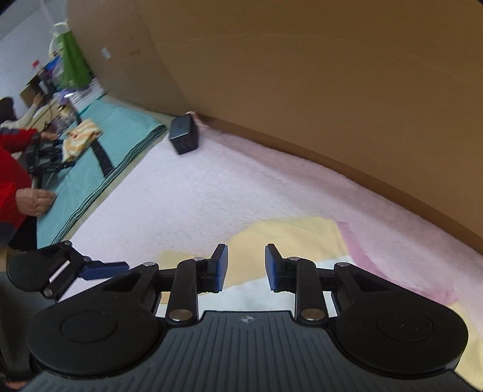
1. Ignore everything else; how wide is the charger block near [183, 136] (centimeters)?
That'd be about 5.2 centimeters.
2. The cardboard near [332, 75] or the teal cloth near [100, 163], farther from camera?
The teal cloth, I'd say.
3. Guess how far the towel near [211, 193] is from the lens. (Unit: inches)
Around 11.9 inches.
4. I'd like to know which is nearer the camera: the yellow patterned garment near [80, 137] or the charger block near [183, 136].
Going with the charger block.
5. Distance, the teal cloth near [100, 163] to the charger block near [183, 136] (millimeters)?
About 275 millimeters, straight-line.
